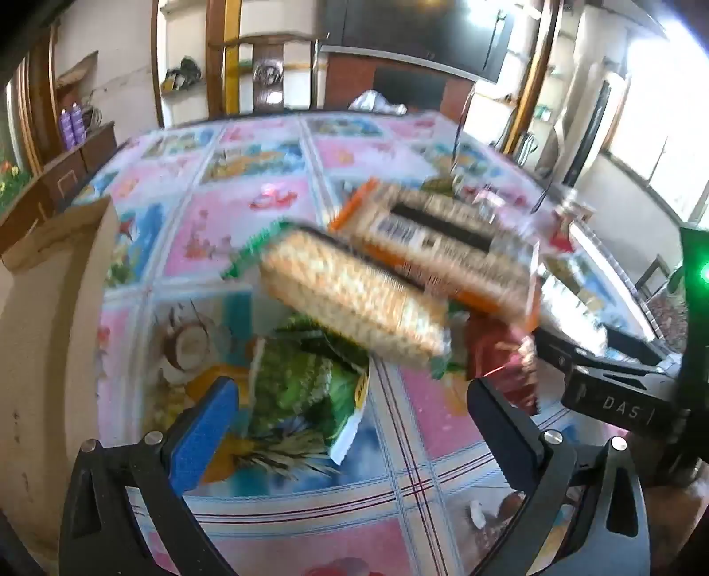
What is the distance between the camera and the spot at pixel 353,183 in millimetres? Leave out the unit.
275
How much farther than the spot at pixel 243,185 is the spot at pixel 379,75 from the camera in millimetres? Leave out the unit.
950
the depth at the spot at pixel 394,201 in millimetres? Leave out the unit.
152
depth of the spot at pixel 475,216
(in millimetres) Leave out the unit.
147
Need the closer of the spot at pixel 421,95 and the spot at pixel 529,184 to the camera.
spot at pixel 529,184
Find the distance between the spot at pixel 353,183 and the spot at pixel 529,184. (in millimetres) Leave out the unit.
291
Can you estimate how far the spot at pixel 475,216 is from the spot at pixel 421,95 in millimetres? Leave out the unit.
1802
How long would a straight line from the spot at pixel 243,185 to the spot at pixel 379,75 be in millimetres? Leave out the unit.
1553
